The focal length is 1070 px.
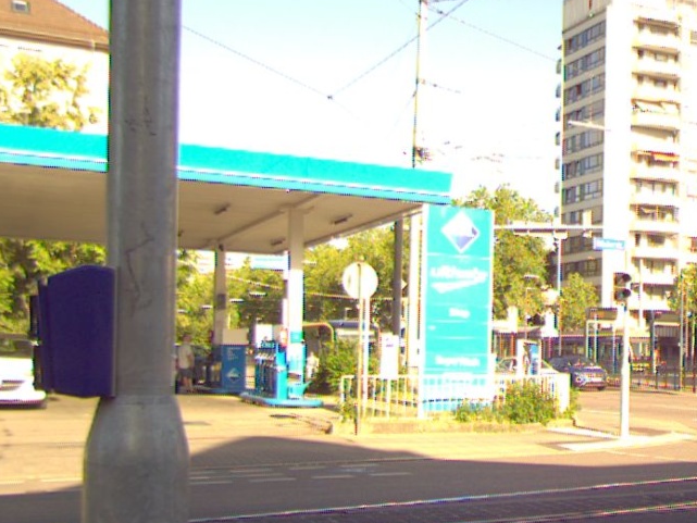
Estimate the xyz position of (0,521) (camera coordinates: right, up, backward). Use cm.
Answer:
(-251, -188, -867)

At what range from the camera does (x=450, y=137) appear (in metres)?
30.9

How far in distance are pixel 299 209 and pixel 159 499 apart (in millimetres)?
17145

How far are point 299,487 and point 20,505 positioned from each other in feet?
7.91

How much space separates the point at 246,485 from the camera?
11.2 metres

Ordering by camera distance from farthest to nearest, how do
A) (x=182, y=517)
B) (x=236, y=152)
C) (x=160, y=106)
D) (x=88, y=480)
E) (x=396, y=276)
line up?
(x=396, y=276) > (x=236, y=152) > (x=88, y=480) > (x=182, y=517) > (x=160, y=106)

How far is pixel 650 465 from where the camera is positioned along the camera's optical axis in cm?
1210

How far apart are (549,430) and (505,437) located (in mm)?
1382

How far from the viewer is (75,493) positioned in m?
11.0

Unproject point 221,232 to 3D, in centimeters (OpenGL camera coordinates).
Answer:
(-371, 82, -3501)

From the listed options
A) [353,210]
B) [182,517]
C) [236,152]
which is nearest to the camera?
[182,517]

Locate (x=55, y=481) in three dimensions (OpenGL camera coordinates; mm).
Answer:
(-2969, -2239, -12121)

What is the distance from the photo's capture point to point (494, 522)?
27.2ft

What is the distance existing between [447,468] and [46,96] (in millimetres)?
46872

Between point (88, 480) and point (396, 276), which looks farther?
point (396, 276)

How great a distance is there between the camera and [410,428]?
1780 cm

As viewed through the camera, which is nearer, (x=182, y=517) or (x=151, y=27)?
(x=151, y=27)

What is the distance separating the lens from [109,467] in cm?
1384

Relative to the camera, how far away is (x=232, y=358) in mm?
33176

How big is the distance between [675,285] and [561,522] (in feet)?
221

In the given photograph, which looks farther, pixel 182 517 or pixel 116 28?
pixel 182 517

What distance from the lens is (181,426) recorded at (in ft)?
60.0

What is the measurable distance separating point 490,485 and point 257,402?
47.0ft
